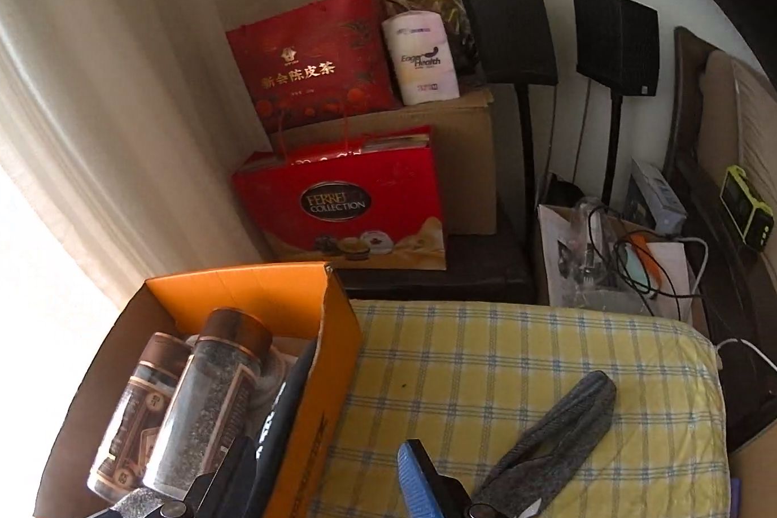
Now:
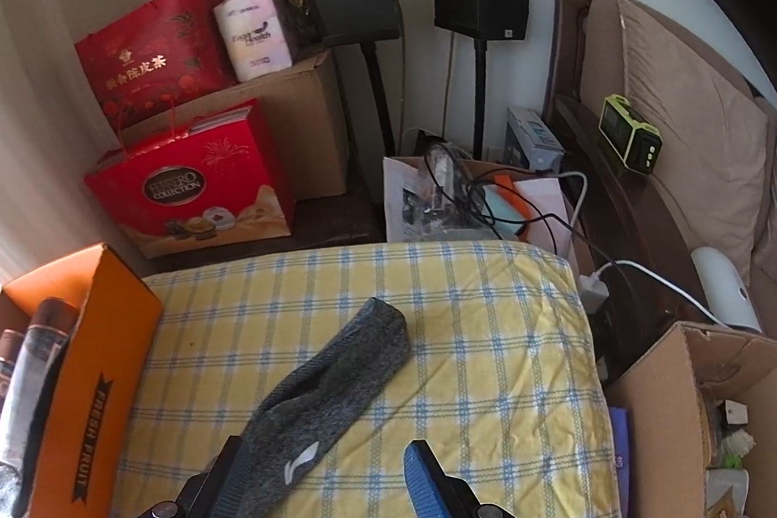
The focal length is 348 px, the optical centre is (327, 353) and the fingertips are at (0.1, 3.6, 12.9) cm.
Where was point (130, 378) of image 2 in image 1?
[335, 414]
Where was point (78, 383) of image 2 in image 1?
[308, 424]
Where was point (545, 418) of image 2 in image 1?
[694, 484]
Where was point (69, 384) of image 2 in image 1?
[303, 425]
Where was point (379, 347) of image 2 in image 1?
[596, 415]
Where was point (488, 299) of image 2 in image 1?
[663, 376]
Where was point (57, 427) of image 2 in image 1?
[287, 470]
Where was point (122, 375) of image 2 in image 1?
[333, 413]
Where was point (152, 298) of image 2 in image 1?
[357, 329]
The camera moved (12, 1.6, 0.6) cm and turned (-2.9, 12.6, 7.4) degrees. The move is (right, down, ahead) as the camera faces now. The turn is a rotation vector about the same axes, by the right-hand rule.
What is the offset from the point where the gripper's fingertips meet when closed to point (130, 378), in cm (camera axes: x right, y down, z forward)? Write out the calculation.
Match in image 1: (335, 414)
Lens distortion: too large to triangulate
Depth ≈ 26.2 cm
Right of the camera ≈ -16.7 cm
Down from the camera ≈ 2.1 cm
From the fingertips = (right, down, depth) - fingertips = (-16.7, 2.1, 26.2) - (0.1, 3.6, 12.9) = (-16.8, -1.5, 13.3) cm
Between the fingers? no
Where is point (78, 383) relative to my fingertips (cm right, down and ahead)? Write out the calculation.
Match in image 1: (308, 424)
Lens distortion: too large to triangulate
Depth ≈ 19.5 cm
Right of the camera ≈ -17.2 cm
Down from the camera ≈ 2.1 cm
From the fingertips = (right, down, depth) - fingertips = (-17.2, 2.1, 19.5) - (0.1, 3.6, 12.9) = (-17.3, -1.5, 6.6) cm
Between the fingers? no
